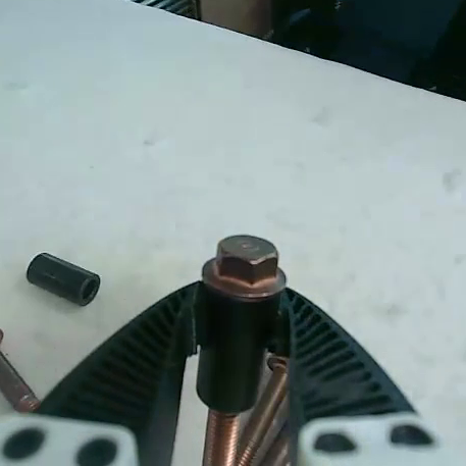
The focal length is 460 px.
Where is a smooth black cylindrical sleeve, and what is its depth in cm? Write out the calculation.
Pixel: (58, 276)
Opposite edges: (29, 263), (96, 293)
Size in the image = sqrt((96 - 29)**2 + (293 - 263)**2) = 73 px
Actual size ~ 3.8 cm
Depth = focal length * actual size / size in the image = 460 * 3.8 / 73 = 23.9 cm
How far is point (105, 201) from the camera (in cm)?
30.3
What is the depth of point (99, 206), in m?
0.30
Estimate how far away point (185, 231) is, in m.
0.29
